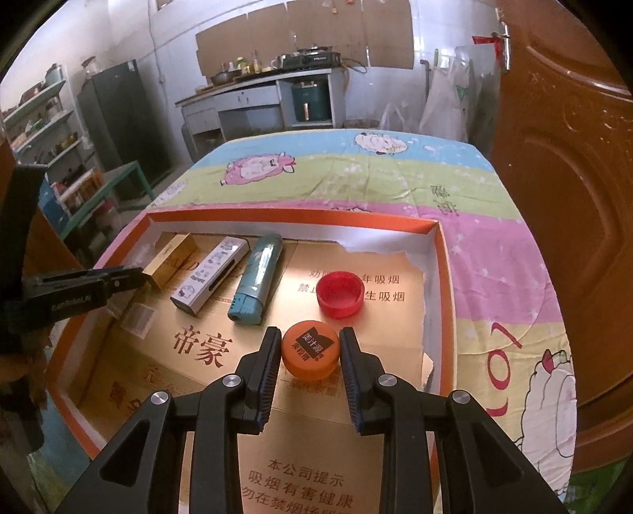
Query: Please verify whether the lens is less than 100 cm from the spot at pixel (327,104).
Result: no
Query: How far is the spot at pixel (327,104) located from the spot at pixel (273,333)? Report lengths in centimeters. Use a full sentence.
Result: As the crow flies, the spot at pixel (327,104) to the spot at pixel (273,333) is 161.5 cm.
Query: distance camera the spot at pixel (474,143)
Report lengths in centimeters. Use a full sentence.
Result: The range from the camera to the spot at pixel (474,143) is 100.5 cm.
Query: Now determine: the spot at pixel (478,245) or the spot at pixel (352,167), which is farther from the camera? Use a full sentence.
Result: As for the spot at pixel (478,245) and the spot at pixel (352,167), the farther away is the spot at pixel (352,167).
